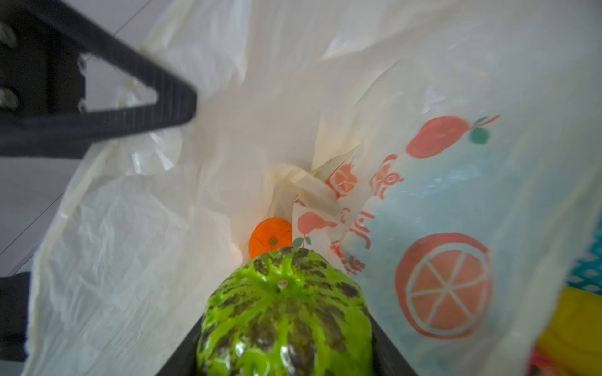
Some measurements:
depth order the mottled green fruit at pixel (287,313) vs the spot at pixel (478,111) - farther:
the spot at pixel (478,111)
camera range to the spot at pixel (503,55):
9 centimeters
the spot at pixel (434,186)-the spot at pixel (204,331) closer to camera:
the spot at pixel (204,331)
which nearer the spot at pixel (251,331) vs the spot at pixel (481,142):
the spot at pixel (251,331)
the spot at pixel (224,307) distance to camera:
7 centimeters
